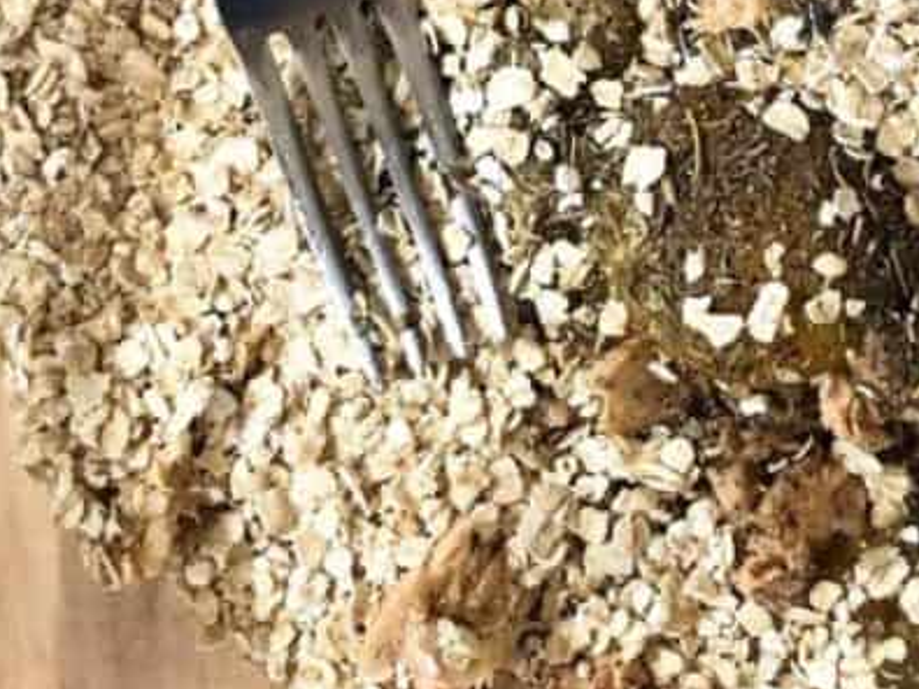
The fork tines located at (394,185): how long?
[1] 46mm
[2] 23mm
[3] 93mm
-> [1]
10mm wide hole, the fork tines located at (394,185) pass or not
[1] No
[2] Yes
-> [1]
